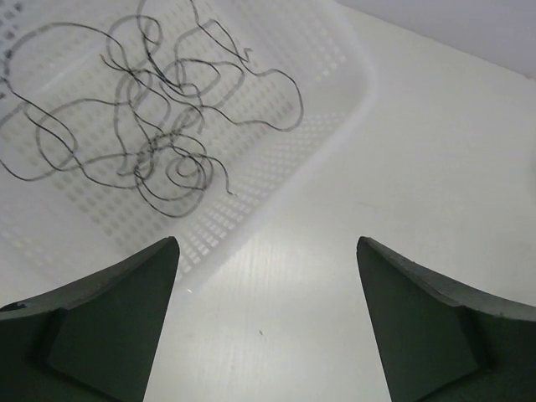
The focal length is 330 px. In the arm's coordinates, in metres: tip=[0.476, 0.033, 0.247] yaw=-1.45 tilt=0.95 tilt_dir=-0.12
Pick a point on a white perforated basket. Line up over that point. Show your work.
White perforated basket: pixel (68, 226)
Going straight down, the gripper lands at: (203, 233)
Error right in the picture: about -0.127 m
Error up in the picture: about 0.006 m
Picture right, in the arm's axes = (cos(yaw), sin(yaw)) = (cos(-1.45), sin(-1.45)) = (0.121, -0.993)
Picture up, in the arm's axes = (-sin(yaw), cos(yaw)) = (0.993, 0.121)
Move = error right * picture right + error up * picture up = -0.127 * (0.121, -0.993) + 0.006 * (0.993, 0.121) = (-0.009, 0.127) m
New position = tip + move = (0.476, 0.033) + (-0.009, 0.127) = (0.467, 0.160) m
Length of the move = sqrt((-0.009)^2 + 0.127^2) = 0.127 m
Lined up to begin with (within 0.02 m)? 0.127 >= 0.02, so no
